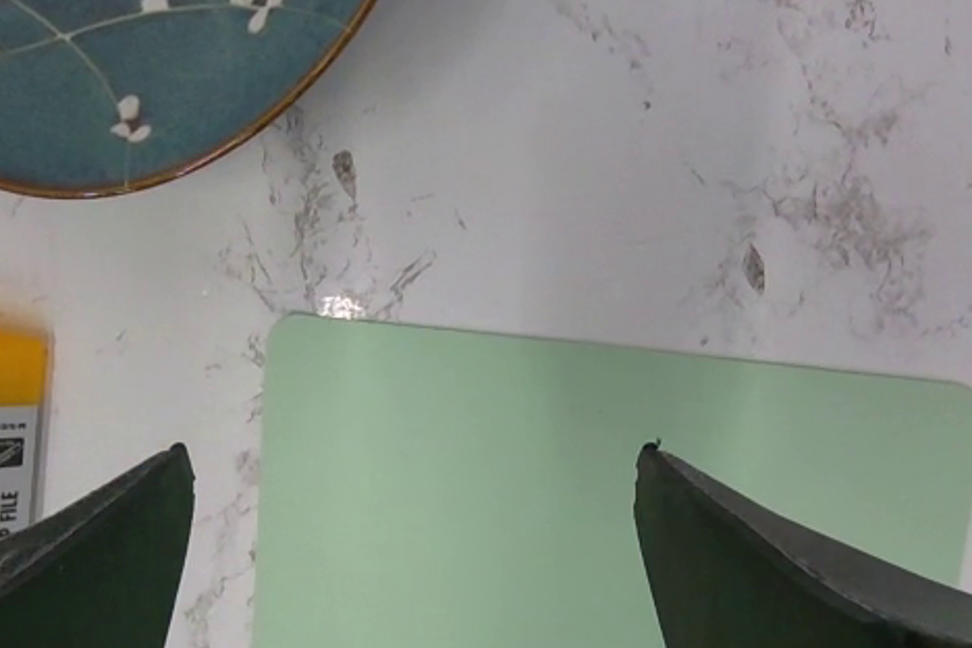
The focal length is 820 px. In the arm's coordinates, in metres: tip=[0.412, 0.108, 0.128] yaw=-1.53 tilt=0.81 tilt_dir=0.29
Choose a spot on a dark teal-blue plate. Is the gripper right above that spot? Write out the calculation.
Dark teal-blue plate: at (73, 25)
Going straight down, the gripper lands at: (503, 396)
Error right in the image ≈ -0.124 m
Error up in the image ≈ 0.114 m
Image right, in the arm's axes = (cos(yaw), sin(yaw)) = (cos(-1.53), sin(-1.53)) = (0.041, -0.999)
Image up, in the arm's axes = (-sin(yaw), cos(yaw)) = (0.999, 0.041)
Move = error right · image right + error up · image up = -0.124 · (0.041, -0.999) + 0.114 · (0.999, 0.041) = (0.109, 0.129) m
Target = tip + move = (0.412, 0.108) + (0.109, 0.129) = (0.521, 0.237) m
Distance to move = √(0.109² + 0.129²) = 0.169 m
Lined up (within 0.02 m)? 0.169 ≥ 0.02, so no
